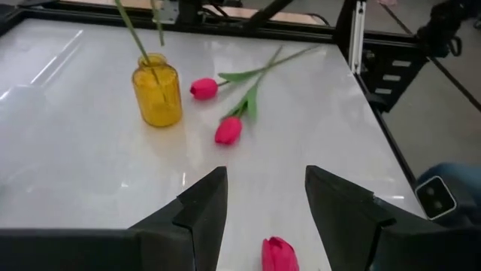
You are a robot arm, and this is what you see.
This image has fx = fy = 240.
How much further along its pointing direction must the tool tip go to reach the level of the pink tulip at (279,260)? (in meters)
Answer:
0.077 m
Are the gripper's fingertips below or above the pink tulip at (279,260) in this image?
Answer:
above
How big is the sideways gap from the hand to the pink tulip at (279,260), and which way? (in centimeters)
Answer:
2.5 cm to the right
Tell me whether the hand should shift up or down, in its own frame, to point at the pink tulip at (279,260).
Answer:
down
